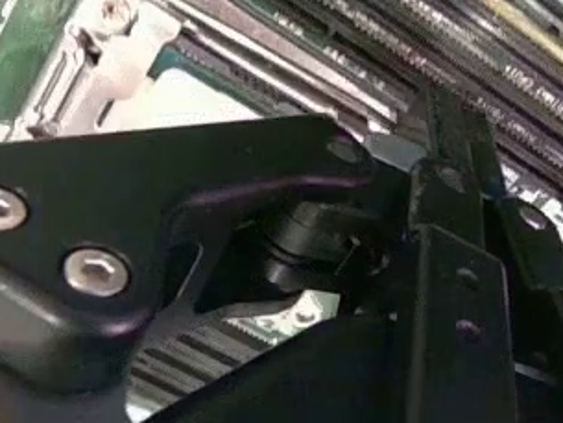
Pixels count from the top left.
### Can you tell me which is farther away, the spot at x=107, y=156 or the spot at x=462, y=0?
The spot at x=462, y=0

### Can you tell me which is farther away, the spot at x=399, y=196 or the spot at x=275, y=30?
The spot at x=275, y=30

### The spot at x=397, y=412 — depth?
0.071m

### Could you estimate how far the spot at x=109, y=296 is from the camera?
0.073m

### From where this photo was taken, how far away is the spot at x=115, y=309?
0.072m

